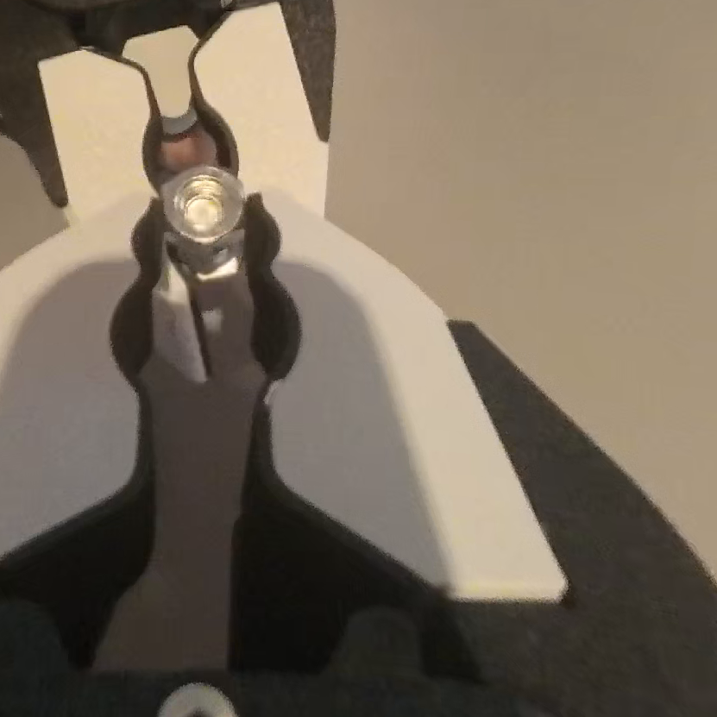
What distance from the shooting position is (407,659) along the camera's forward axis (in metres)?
0.06

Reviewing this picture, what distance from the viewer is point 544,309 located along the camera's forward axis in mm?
310

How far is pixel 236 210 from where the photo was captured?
13.5 cm

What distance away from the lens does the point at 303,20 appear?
17.2cm

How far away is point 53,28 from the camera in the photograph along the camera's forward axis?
0.16 m

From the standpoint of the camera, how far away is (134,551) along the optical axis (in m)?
0.07

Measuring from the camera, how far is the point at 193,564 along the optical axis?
0.26 m

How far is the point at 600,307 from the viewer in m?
0.31

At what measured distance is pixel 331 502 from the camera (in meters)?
0.07
